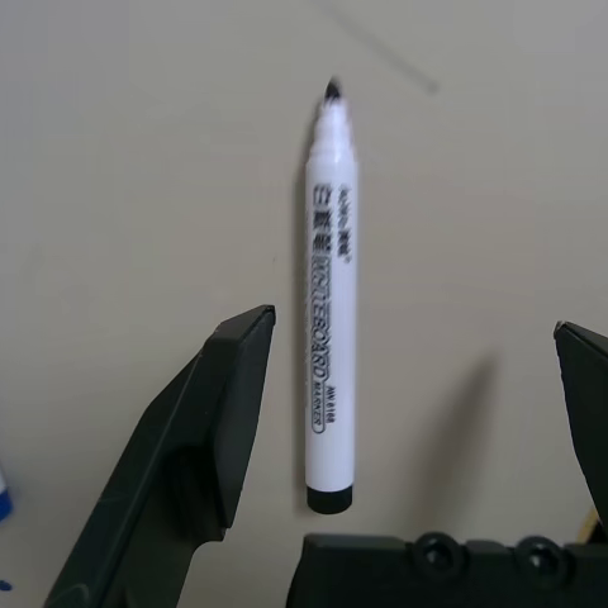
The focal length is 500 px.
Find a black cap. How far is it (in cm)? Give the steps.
Position in the image: (329, 500)
Edges: (308, 501), (351, 499)
Span in pixels = √((351 − 308)² + (501 − 499)²) = 43 px
True span ≈ 1.4 cm
Distance from the camera = focal length × true span ÷ span in pixels = 500 × 1.4 ÷ 43 = 16.3 cm
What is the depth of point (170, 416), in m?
0.082
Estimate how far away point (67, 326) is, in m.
0.144
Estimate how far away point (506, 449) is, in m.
0.165
